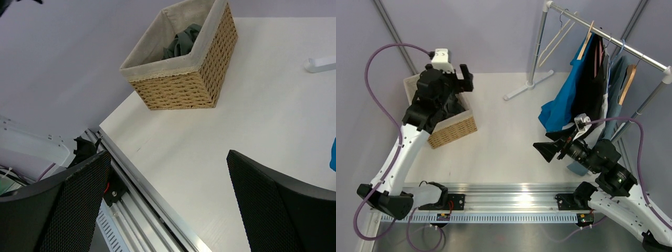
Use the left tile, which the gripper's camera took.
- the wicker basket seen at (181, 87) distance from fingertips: 446 millimeters
